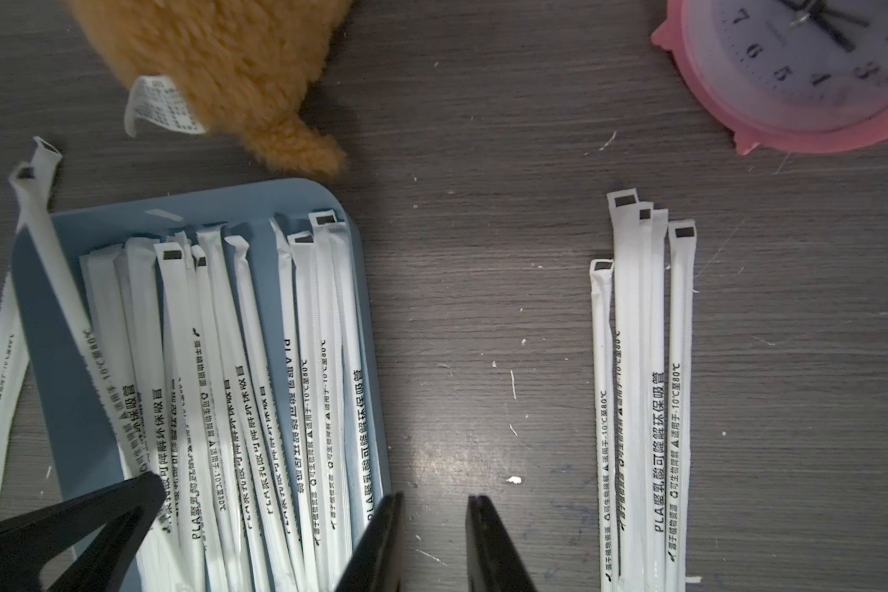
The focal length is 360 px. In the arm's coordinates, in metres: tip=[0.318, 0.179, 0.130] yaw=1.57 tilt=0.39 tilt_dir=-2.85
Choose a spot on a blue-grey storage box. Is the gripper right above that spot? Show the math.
Blue-grey storage box: pixel (244, 206)
Going straight down, the gripper lands at: (472, 379)
Error right in the image ≈ -0.122 m
Error up in the image ≈ 0.091 m
Image right, in the arm's axes = (cos(yaw), sin(yaw)) = (cos(1.57), sin(1.57)) = (0.001, 1.000)
Image up, in the arm's axes = (-sin(yaw), cos(yaw)) = (-1.000, 0.001)
Move = error right · image right + error up · image up = -0.122 · (0.001, 1.000) + 0.091 · (-1.000, 0.001) = (-0.091, -0.122) m
Target = tip + move = (0.318, 0.179) + (-0.091, -0.122) = (0.227, 0.057) m
Distance to move = √((-0.091)² + (-0.122)²) = 0.152 m
Lined up (within 0.02 m)? 0.152 ≥ 0.02, so no
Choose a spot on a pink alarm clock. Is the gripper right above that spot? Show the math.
Pink alarm clock: pixel (818, 72)
Going straight down, the gripper lands at: (472, 379)
Error right in the image ≈ 0.149 m
Error up in the image ≈ 0.141 m
Image right, in the arm's axes = (cos(yaw), sin(yaw)) = (cos(1.57), sin(1.57)) = (0.001, 1.000)
Image up, in the arm's axes = (-sin(yaw), cos(yaw)) = (-1.000, 0.001)
Move = error right · image right + error up · image up = 0.149 · (0.001, 1.000) + 0.141 · (-1.000, 0.001) = (-0.141, 0.149) m
Target = tip + move = (0.318, 0.179) + (-0.141, 0.149) = (0.177, 0.328) m
Distance to move = √((-0.141)² + 0.149²) = 0.205 m
Lined up (within 0.02 m)? 0.205 ≥ 0.02, so no
